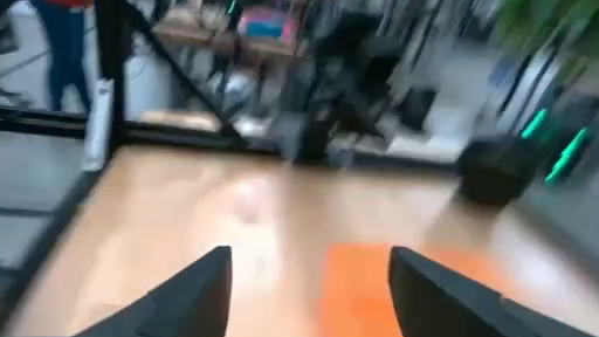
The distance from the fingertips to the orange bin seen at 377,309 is 35.8 cm.
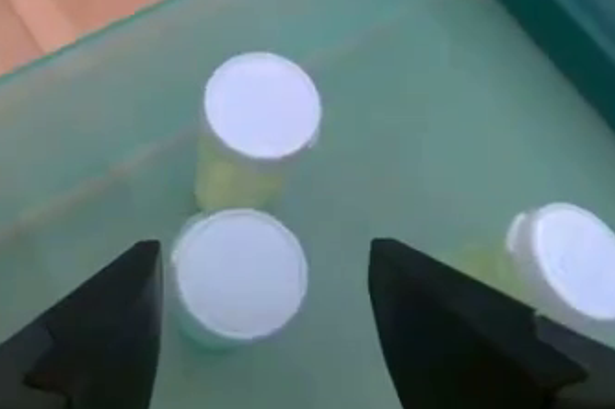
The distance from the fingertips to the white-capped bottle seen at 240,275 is 0.9 cm.
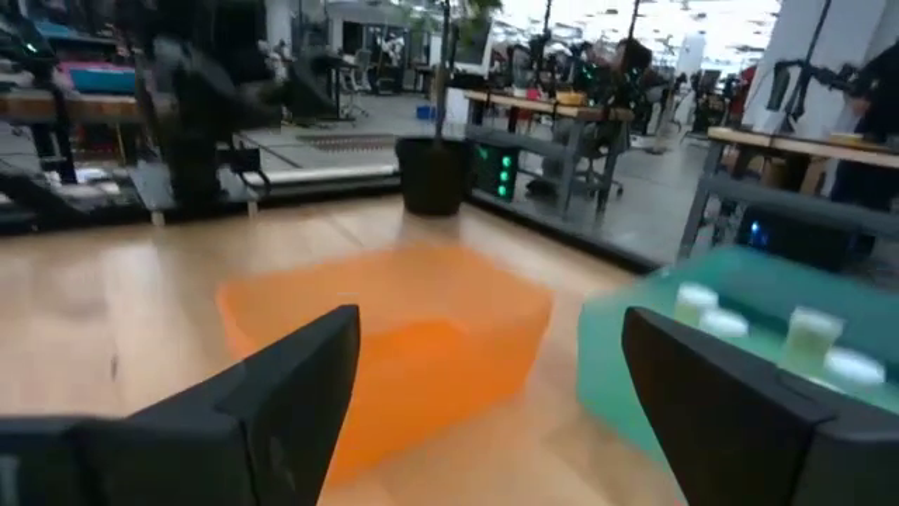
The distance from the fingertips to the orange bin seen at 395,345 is 24.5 cm.
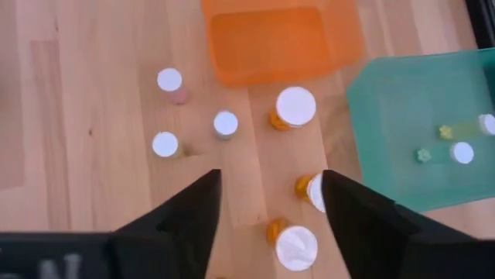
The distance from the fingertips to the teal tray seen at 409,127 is 33.5 cm.
